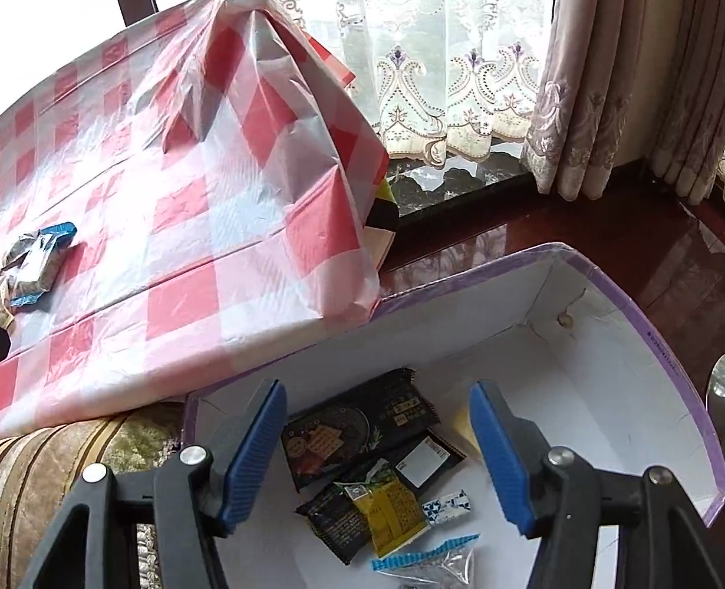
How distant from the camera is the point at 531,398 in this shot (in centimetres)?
29.0

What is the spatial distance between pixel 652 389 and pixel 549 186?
3.067 feet

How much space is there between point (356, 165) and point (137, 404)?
0.360 meters

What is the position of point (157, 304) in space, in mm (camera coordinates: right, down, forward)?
(-142, 7, 222)

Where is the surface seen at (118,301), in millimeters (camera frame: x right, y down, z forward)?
(-186, 6, 231)

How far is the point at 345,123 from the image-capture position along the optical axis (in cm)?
38.2

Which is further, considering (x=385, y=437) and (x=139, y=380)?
(x=385, y=437)

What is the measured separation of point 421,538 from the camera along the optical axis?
232 millimetres

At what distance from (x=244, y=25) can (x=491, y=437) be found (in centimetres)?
36.4

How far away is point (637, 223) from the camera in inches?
41.91

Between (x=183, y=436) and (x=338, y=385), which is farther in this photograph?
(x=338, y=385)

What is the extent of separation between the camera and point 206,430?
219 millimetres

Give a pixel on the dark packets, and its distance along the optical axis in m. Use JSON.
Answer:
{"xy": [356, 426], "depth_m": 0.277}

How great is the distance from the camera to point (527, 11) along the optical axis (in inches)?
27.19

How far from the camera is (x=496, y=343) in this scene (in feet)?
1.067

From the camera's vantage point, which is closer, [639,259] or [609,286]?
[609,286]

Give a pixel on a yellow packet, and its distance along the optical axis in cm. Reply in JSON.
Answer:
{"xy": [387, 508], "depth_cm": 22.9}

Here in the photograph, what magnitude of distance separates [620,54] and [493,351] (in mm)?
865

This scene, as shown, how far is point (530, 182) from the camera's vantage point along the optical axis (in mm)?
1042
